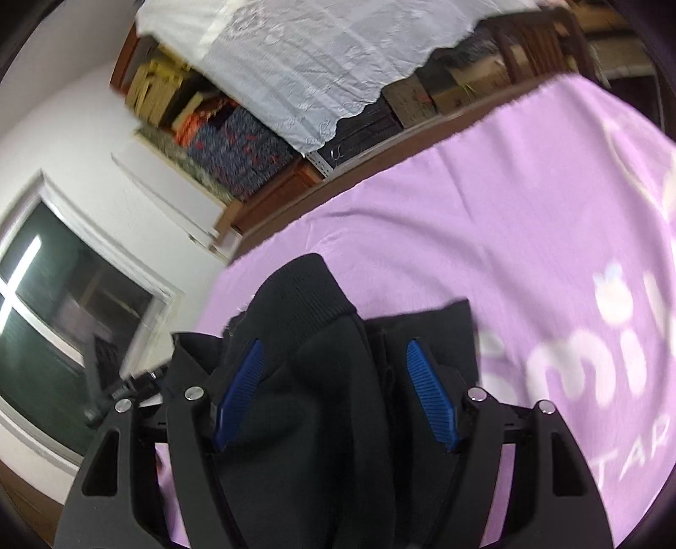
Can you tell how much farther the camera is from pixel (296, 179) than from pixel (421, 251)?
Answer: Close to 91.1 cm.
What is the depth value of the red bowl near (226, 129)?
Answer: I can't answer that: there isn't a red bowl in the photo.
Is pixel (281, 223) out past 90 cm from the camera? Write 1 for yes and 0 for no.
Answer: 0
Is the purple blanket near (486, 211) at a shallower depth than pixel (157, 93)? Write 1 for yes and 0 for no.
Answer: 1
